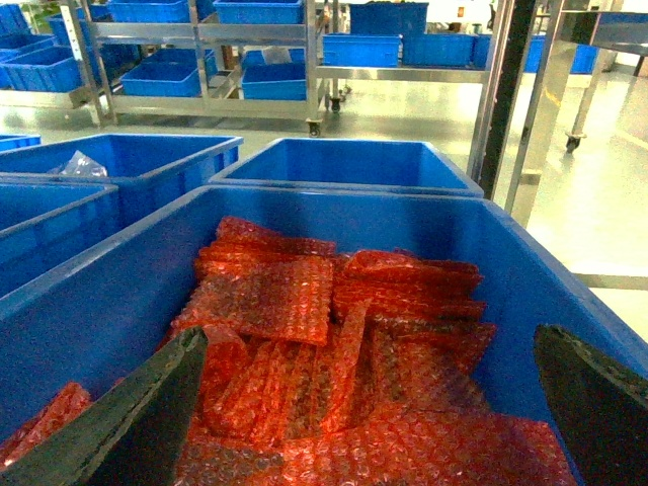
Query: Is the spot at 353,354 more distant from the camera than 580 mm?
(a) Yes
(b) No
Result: b
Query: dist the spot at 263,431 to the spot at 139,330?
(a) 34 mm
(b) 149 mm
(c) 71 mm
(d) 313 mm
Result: b
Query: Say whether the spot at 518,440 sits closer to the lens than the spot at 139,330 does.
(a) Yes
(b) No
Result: a
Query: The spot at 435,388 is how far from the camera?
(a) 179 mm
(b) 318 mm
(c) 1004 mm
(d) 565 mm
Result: b
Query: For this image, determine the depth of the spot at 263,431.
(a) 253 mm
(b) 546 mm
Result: a
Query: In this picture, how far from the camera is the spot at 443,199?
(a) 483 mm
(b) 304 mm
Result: a
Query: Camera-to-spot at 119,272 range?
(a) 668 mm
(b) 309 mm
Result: b
